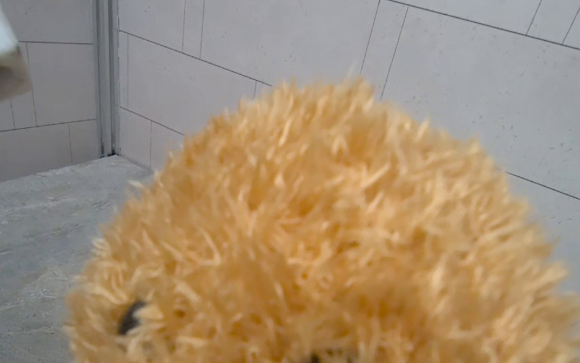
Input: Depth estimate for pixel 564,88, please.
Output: 50.4 cm
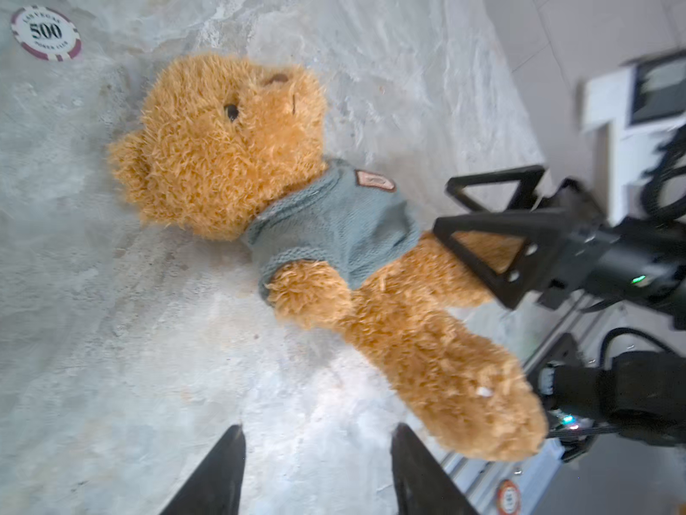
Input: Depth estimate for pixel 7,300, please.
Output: 16.7 cm
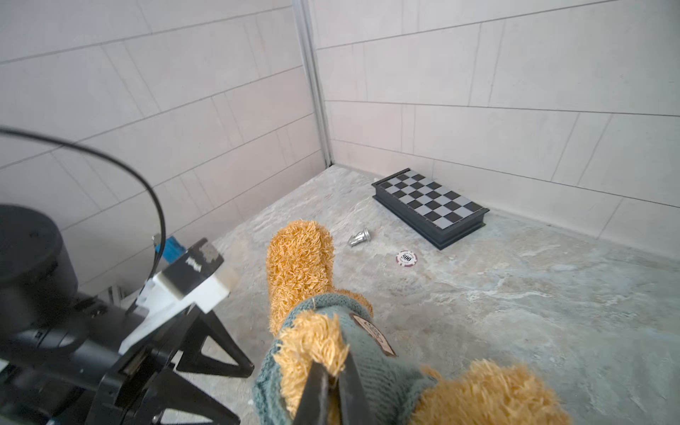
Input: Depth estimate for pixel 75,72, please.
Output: 45.9 cm
